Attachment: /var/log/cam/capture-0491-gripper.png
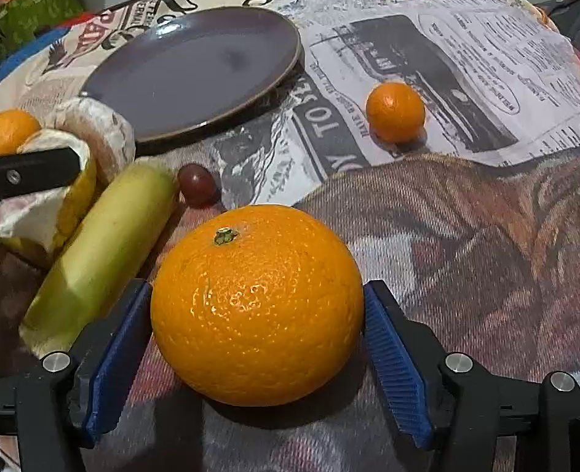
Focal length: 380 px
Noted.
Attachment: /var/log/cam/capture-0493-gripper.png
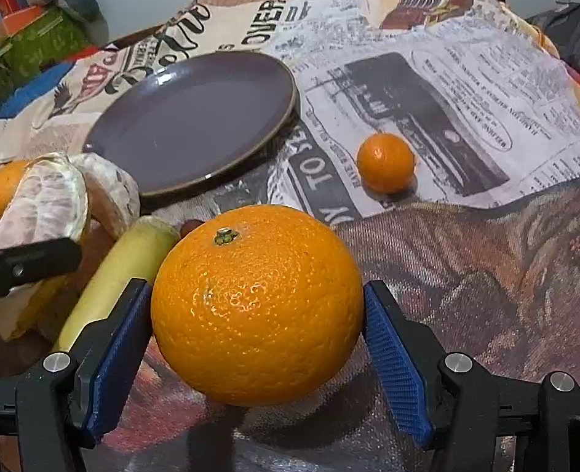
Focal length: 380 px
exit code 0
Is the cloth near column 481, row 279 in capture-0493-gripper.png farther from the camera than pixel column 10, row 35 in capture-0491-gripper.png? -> No
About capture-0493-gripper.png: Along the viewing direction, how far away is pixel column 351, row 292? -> 10.6 cm
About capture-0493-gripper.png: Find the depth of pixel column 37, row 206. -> 16.9 cm
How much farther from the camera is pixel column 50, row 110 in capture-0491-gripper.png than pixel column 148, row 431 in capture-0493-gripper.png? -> 15.7 cm
